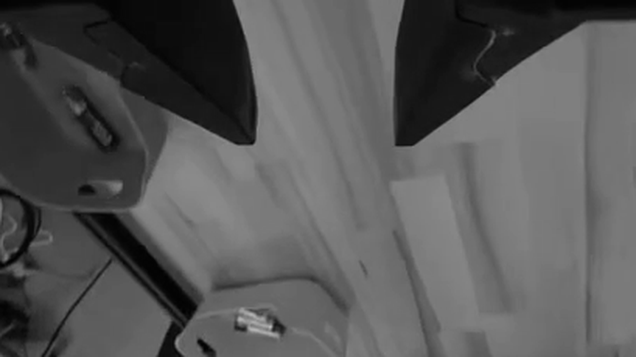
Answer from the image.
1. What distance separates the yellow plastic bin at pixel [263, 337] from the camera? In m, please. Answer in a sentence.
By my estimate, the yellow plastic bin at pixel [263, 337] is 0.542 m from the camera.
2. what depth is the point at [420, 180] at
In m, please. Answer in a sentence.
Measured from the camera, the point at [420, 180] is 0.360 m away.
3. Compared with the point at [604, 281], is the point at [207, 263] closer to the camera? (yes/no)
no
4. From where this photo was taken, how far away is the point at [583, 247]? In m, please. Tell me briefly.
The point at [583, 247] sits 0.366 m from the camera.
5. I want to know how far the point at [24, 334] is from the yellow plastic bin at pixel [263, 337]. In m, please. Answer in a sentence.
The 3D distance between the point at [24, 334] and the yellow plastic bin at pixel [263, 337] comes to 2.724 m.
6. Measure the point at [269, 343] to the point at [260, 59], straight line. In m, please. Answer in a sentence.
The direct distance between the point at [269, 343] and the point at [260, 59] works out to 0.330 m.
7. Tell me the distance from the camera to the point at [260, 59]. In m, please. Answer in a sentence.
From the lens, the point at [260, 59] is about 0.324 m away.
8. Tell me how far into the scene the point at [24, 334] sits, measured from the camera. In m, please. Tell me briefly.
The depth of the point at [24, 334] is 2.751 m.
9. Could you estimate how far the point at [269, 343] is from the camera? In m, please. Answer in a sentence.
Seen from the camera, the point at [269, 343] lies at a depth of 0.539 m.
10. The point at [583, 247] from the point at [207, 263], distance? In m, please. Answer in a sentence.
The point at [583, 247] and the point at [207, 263] are 0.332 m apart.
